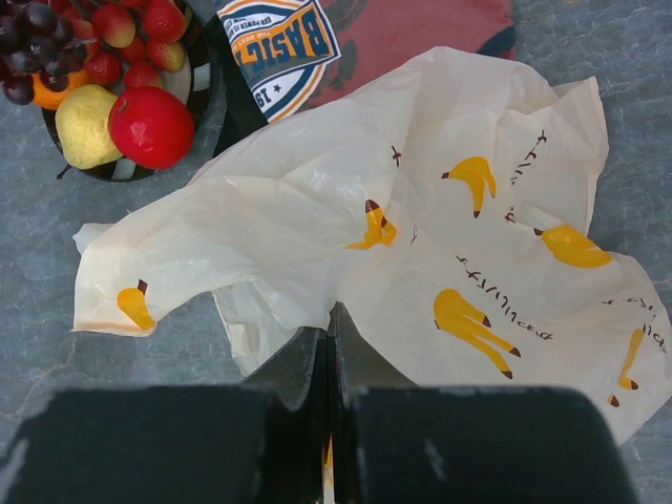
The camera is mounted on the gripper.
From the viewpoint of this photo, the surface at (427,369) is 0.21 m away.
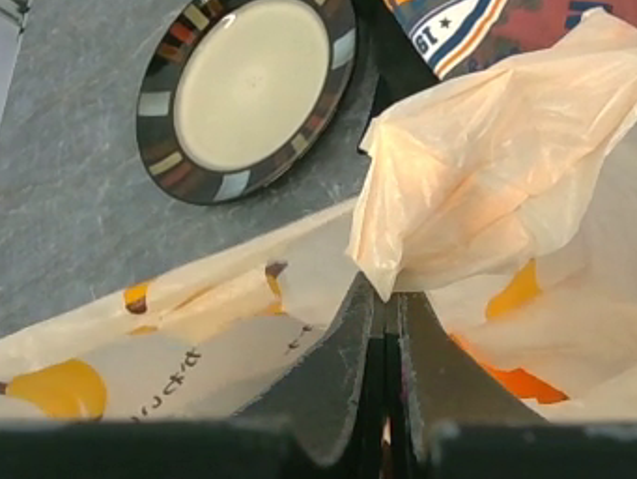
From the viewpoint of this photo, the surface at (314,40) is 0.58 m away.
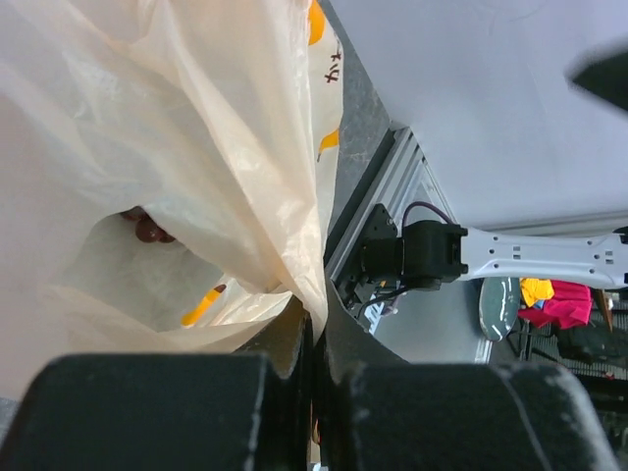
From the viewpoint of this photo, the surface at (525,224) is 0.81 m away.
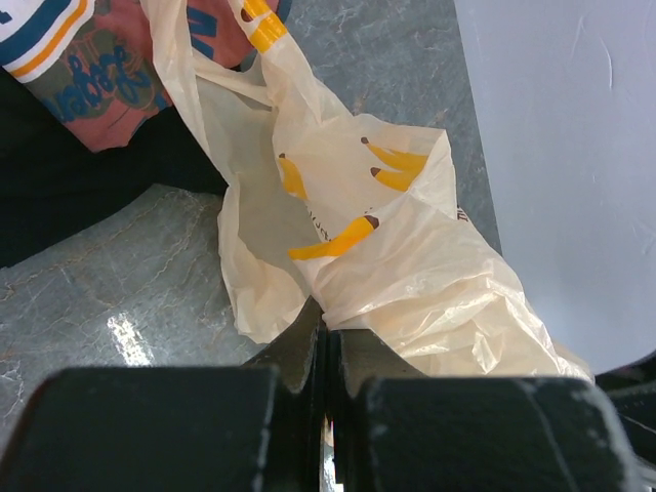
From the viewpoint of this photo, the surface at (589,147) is 0.55 m away.
